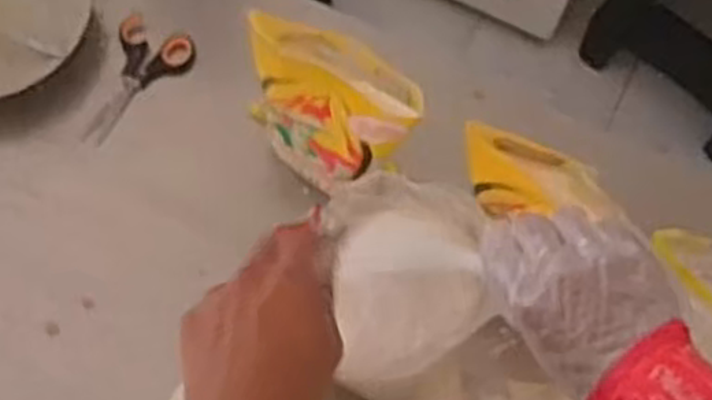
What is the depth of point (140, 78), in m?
0.88
